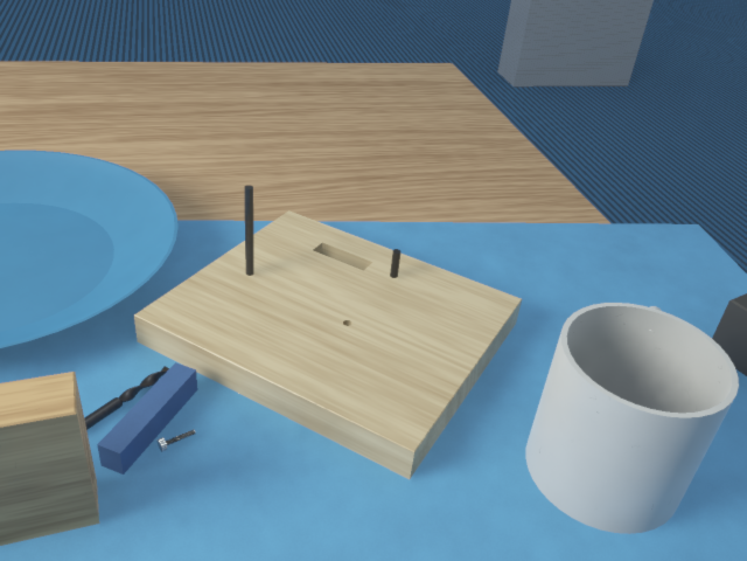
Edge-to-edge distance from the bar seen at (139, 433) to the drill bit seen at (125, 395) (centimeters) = 0.7
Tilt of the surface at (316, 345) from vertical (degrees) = 90
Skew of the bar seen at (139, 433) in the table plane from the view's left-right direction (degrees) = 69
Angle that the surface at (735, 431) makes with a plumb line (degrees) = 90
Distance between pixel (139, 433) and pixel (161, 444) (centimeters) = 1.4
